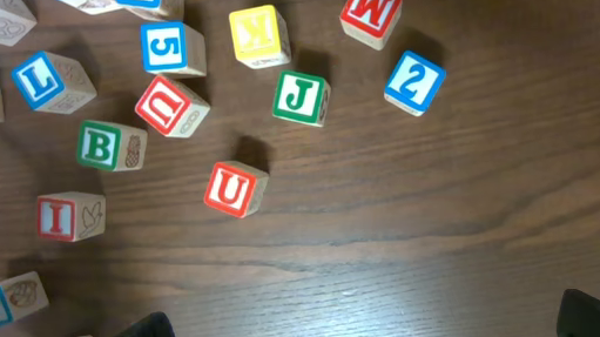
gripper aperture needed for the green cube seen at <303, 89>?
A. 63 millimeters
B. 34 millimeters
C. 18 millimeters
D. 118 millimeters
B
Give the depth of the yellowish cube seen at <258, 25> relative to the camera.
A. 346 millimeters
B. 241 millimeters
B
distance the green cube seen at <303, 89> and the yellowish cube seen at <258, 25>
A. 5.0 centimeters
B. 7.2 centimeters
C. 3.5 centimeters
A
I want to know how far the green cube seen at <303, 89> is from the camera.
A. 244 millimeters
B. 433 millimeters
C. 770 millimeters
A
